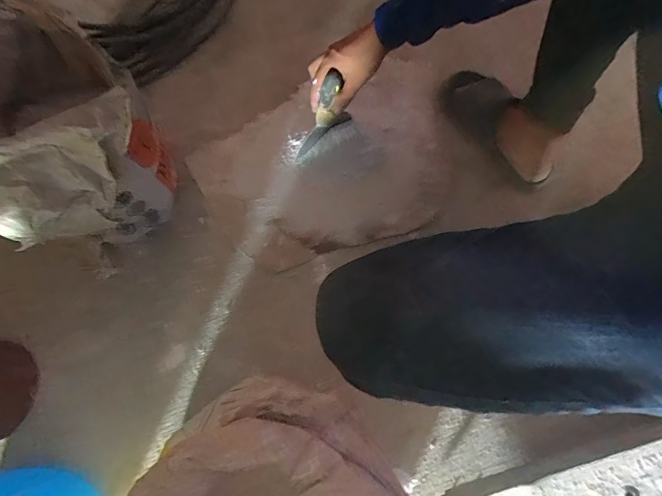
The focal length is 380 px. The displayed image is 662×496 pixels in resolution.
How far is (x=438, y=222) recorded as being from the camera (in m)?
0.710

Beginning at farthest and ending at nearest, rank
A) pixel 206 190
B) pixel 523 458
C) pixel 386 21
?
1. pixel 206 190
2. pixel 523 458
3. pixel 386 21

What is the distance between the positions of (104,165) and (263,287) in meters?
0.297

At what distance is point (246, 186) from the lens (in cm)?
73.6

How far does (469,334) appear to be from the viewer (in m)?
0.325

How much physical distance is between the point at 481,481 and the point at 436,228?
408 mm

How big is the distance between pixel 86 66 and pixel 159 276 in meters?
0.334

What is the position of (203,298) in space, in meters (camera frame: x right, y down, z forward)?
(-0.220, 0.088, 0.653)

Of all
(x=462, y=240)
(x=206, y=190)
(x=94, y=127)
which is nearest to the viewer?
(x=462, y=240)

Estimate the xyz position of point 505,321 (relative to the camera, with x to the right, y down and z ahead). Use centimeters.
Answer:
(14.7, 6.2, 31.8)

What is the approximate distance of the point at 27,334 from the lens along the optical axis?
2.059 ft

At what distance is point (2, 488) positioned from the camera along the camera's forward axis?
47.2 centimetres

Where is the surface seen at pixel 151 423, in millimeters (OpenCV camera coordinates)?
(-282, 276, 594)

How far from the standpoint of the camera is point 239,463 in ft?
1.112

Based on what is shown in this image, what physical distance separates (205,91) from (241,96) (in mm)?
96

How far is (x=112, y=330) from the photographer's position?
63.4 cm

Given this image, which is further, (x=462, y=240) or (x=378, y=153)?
(x=378, y=153)

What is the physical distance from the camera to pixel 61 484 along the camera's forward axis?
52.2cm

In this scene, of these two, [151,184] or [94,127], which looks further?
[151,184]

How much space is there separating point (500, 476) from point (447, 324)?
348mm

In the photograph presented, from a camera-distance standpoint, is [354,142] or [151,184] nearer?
[151,184]

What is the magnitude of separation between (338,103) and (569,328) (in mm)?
437

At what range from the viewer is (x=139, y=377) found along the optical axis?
2.020 feet
